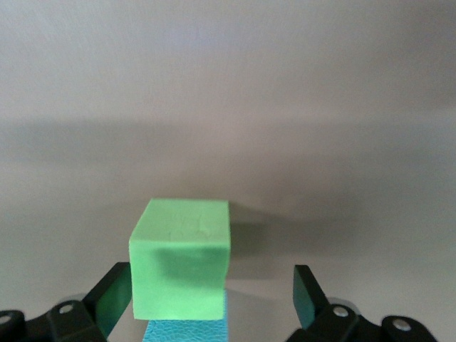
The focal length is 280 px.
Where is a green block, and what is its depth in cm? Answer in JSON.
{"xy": [179, 240], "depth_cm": 14.8}
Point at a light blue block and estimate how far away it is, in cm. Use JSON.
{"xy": [165, 330], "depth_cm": 18.8}
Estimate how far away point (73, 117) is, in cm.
19.4
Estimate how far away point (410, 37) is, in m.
0.18
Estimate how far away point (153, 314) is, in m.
0.16
